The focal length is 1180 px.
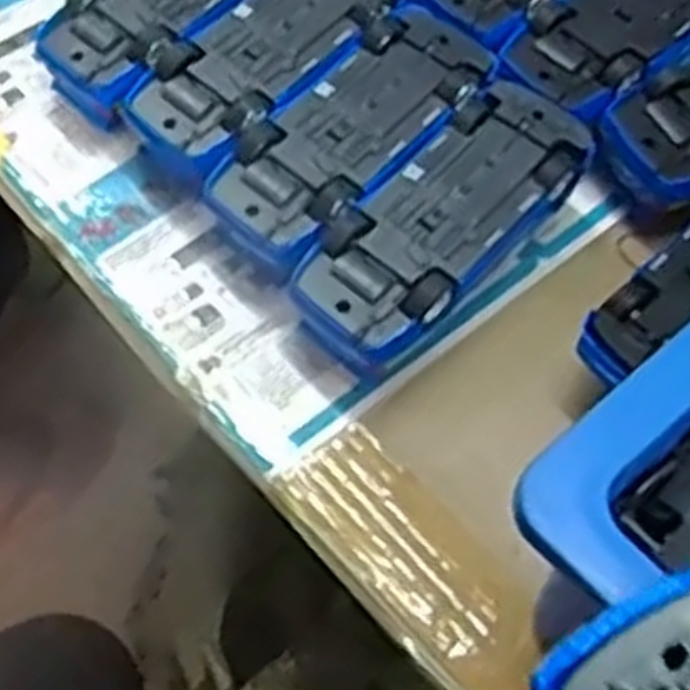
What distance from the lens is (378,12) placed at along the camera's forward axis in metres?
0.487

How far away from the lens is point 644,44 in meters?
0.489

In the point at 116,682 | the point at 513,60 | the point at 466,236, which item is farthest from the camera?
the point at 116,682

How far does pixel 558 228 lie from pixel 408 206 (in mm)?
79

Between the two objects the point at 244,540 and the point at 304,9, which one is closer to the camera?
the point at 304,9

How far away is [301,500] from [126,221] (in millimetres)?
140

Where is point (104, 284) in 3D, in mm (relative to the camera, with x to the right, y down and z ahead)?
(-96, -24, 466)

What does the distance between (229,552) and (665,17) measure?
35.7 cm

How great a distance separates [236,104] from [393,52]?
0.069 metres

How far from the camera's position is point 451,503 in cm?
43.3

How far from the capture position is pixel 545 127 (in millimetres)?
457

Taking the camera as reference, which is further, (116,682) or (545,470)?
(116,682)

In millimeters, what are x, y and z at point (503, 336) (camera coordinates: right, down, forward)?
(62, -4, 472)

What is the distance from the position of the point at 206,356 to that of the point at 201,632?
0.236m

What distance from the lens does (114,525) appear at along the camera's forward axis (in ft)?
3.748

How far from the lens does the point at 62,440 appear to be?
1.152 m

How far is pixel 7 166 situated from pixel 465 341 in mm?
206

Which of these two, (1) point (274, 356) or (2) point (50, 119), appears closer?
(1) point (274, 356)

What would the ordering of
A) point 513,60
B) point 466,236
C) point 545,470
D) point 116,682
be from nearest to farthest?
point 545,470
point 466,236
point 513,60
point 116,682

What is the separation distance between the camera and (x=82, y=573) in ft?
3.724

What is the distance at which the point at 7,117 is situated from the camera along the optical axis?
19.74 inches

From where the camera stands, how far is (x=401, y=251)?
1.424 ft

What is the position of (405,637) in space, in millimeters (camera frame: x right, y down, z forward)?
(20, 99, 411)
